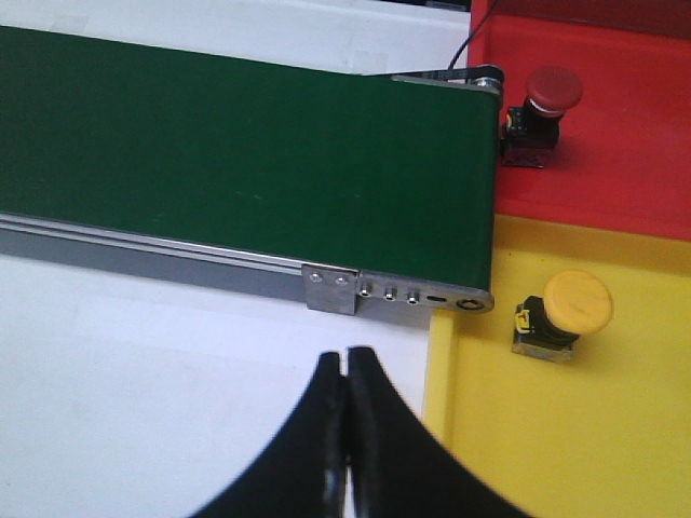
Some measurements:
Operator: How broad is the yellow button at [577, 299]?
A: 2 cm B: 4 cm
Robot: B: 4 cm
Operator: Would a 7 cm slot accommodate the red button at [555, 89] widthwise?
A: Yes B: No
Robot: A: Yes
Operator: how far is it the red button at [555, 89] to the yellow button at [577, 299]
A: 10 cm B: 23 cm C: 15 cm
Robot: C: 15 cm
